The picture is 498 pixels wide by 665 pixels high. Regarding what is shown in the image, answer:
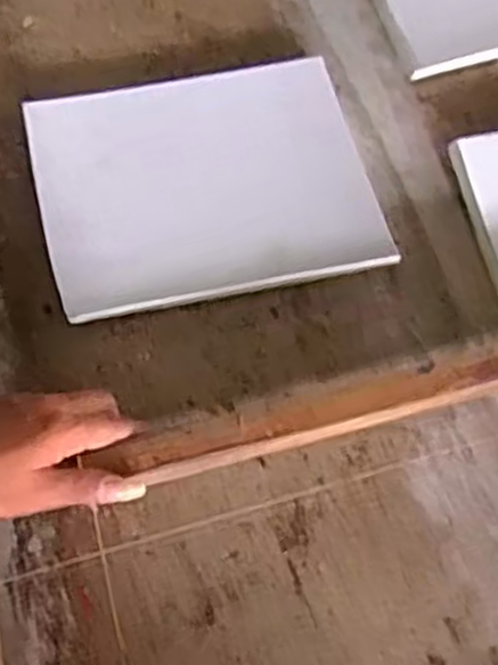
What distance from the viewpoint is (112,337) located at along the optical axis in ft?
2.12

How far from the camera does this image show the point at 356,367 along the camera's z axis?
65.4 cm

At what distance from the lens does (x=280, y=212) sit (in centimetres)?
67.8

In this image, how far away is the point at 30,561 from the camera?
0.60 meters

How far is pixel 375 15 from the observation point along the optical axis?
76.2cm

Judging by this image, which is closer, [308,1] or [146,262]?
[146,262]

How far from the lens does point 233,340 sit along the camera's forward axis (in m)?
0.66

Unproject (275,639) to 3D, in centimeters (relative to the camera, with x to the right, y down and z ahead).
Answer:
(1.8, 20.8, 59.1)

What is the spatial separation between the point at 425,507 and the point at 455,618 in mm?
76

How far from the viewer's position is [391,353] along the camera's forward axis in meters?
0.66

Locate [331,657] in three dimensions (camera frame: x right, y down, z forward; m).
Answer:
(0.056, 0.219, 0.588)

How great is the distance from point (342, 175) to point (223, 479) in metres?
0.26

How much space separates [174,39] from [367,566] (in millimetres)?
471

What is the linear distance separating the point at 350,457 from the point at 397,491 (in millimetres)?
41

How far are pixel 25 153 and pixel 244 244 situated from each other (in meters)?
0.20

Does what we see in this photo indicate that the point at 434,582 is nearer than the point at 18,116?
Yes

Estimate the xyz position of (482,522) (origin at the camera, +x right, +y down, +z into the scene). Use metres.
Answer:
(0.167, 0.135, 0.615)

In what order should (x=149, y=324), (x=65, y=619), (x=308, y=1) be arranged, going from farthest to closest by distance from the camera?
(x=308, y=1) > (x=149, y=324) > (x=65, y=619)

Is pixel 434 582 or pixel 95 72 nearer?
pixel 434 582

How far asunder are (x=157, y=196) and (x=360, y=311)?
0.613ft

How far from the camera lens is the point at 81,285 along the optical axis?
65.3 centimetres

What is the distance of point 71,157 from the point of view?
69.2 centimetres

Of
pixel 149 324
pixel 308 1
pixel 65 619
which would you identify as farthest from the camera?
pixel 308 1
